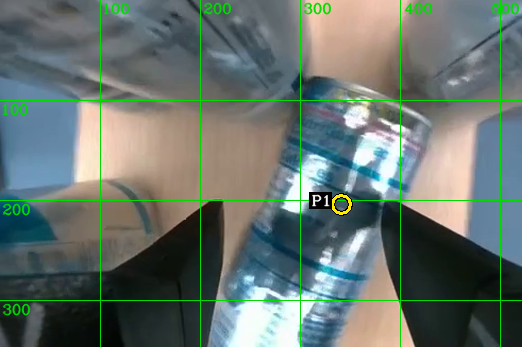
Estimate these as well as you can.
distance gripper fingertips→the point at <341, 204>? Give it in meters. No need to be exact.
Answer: approximately 0.01m
